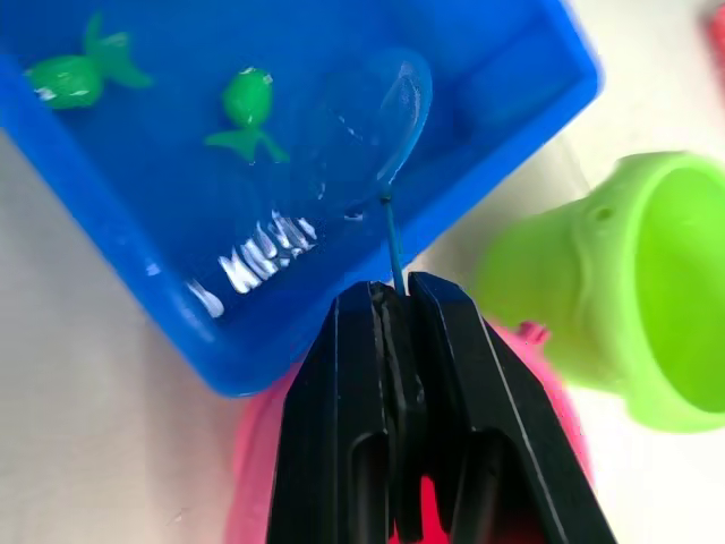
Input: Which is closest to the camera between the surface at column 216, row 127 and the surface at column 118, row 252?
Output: the surface at column 118, row 252
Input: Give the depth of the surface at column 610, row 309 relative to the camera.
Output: 0.167 metres
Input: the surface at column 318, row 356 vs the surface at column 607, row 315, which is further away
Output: the surface at column 607, row 315
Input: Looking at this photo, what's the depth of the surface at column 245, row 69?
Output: 0.189 metres
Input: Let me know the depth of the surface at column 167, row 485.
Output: 0.172 metres
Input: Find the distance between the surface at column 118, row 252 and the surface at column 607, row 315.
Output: 0.167 metres
